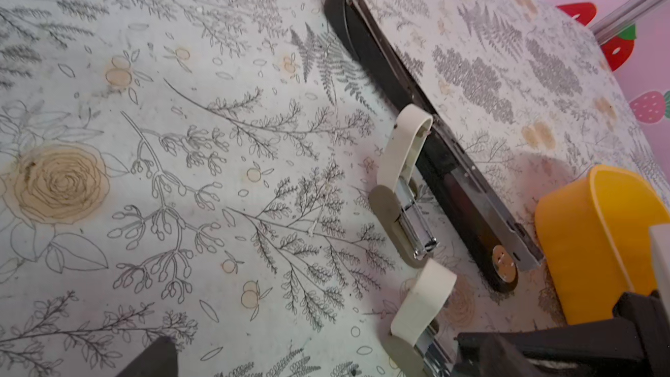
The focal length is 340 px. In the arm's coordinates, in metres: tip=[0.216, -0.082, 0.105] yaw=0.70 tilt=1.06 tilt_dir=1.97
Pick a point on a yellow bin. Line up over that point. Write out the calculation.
Yellow bin: at (596, 240)
Where the gripper would land: (234, 362)
Error right in the picture ~ 0.280 m
Error up in the picture ~ 0.082 m
Picture right, in the arm's axes = (cos(yaw), sin(yaw)) = (cos(0.70), sin(0.70)) = (0.765, 0.644)
Picture up, in the arm's axes = (-sin(yaw), cos(yaw)) = (-0.644, 0.765)
Move = error right * picture right + error up * picture up = 0.280 * (0.765, 0.644) + 0.082 * (-0.644, 0.765) = (0.161, 0.243) m
New position = tip + move = (0.216, -0.082) + (0.161, 0.243) = (0.377, 0.161) m
Length of the move = sqrt(0.161**2 + 0.243**2) = 0.291 m
Lined up to begin with (within 0.02 m)? 0.291 >= 0.02, so no
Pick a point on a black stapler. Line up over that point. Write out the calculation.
Black stapler: at (386, 62)
Where the gripper would land: (234, 362)
Error right in the picture ~ 0.094 m
Error up in the picture ~ 0.209 m
Picture right, in the arm's axes = (cos(yaw), sin(yaw)) = (cos(0.70), sin(0.70)) = (0.765, 0.644)
Picture up, in the arm's axes = (-sin(yaw), cos(yaw)) = (-0.644, 0.765)
Move = error right * picture right + error up * picture up = 0.094 * (0.765, 0.644) + 0.209 * (-0.644, 0.765) = (-0.063, 0.220) m
New position = tip + move = (0.216, -0.082) + (-0.063, 0.220) = (0.153, 0.138) m
Length of the move = sqrt((-0.063)**2 + 0.220**2) = 0.229 m
Lined up to begin with (within 0.02 m)? 0.229 >= 0.02, so no
